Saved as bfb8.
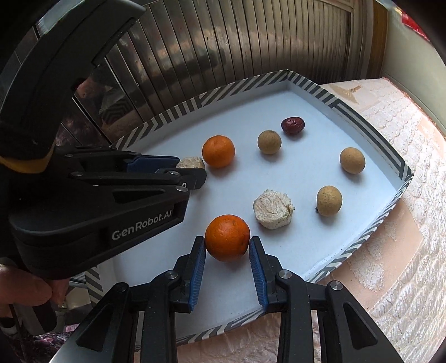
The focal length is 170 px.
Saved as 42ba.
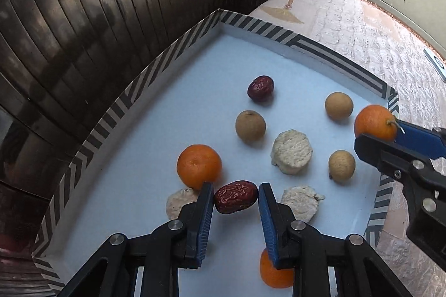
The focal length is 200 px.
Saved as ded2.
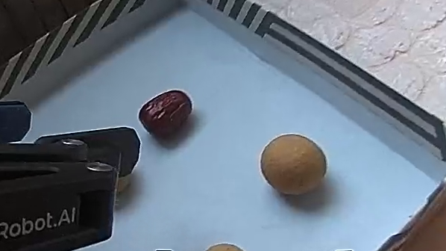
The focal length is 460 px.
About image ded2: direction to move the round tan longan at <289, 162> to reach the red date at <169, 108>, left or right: left
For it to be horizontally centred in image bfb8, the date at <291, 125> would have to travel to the left.
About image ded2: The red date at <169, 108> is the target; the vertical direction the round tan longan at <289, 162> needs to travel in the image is up.
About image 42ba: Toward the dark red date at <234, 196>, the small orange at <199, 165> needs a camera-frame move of 2.3 cm to the right, 1.8 cm down and 0.9 cm back.
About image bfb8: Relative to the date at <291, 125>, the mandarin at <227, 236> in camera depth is closer.
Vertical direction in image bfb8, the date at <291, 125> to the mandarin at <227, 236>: down.
